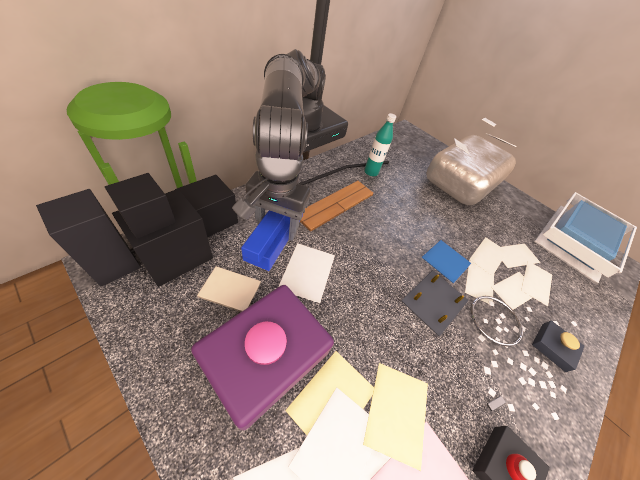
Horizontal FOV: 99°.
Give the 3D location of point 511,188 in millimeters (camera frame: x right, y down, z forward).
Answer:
(915, -246, 1298)

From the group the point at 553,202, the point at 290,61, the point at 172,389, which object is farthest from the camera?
the point at 553,202

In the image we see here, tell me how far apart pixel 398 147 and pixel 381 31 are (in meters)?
1.25

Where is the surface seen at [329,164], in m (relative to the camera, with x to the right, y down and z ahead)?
(0.042, -0.332, 1.193)

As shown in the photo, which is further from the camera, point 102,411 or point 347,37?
point 347,37

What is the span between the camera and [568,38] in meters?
1.85

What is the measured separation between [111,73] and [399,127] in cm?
135.9

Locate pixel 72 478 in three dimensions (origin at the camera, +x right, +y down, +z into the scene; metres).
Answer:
(-0.913, 0.880, 1.003)

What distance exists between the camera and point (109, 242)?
0.64m

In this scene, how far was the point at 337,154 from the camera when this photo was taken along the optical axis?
1.25m

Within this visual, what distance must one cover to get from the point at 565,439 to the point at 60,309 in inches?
79.24

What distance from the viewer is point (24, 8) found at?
2.883 ft

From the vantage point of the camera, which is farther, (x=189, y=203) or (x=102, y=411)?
(x=102, y=411)

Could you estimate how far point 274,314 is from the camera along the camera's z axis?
2.120ft

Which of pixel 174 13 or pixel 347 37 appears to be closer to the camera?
pixel 174 13

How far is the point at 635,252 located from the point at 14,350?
3927mm

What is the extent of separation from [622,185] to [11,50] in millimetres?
3429

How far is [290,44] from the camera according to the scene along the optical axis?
158.4 cm

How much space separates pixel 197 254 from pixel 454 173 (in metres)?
1.00

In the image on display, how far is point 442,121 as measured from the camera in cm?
270.9

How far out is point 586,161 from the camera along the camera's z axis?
2067 mm

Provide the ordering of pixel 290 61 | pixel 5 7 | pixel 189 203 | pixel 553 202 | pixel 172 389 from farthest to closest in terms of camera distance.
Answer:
pixel 553 202, pixel 5 7, pixel 189 203, pixel 172 389, pixel 290 61

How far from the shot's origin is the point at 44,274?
144.3cm
